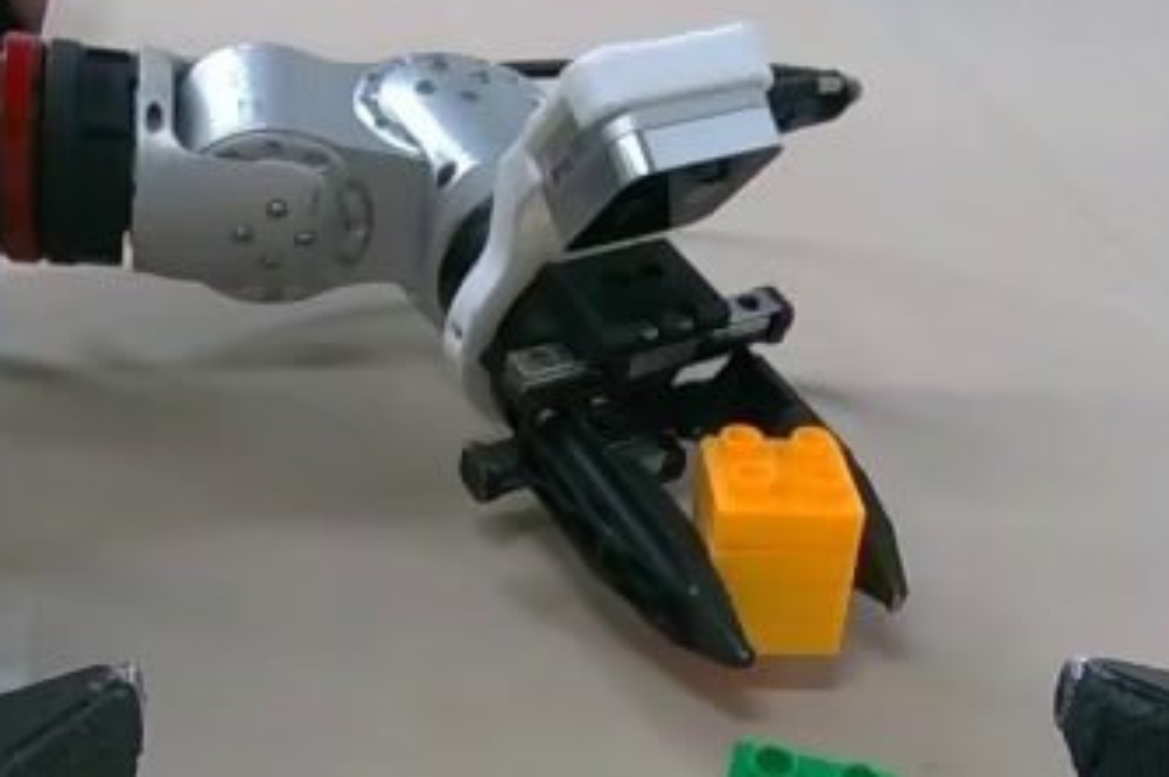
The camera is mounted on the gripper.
Ignore everything else; how wide is the small studded yellow-orange plastic cube? (in centimetres) Roughly is fine. Digits only. -> 3
What's the end-to-end length of the small studded yellow-orange plastic cube? (in centimetres) Roughly is fine. Digits only. -> 5
So how far away from us is the small studded yellow-orange plastic cube in this picture? (in centimetres) Roughly is fine. Digits only. -> 29
